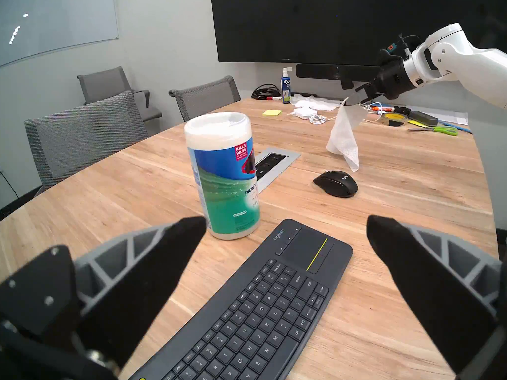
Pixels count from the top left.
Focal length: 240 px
Consider two claims. First: the disinfecting wipe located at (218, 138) is farther from the lens than the spray bottle located at (284, 78). Second: the spray bottle located at (284, 78) is farther from the lens than the disinfecting wipe. Which one is wrong, the second claim or the first claim?
the first claim
If a torch held at the camera lights two identical objects, which ends up lit more weakly, the spray bottle located at (284, 78) or the disinfecting wipe?
the spray bottle
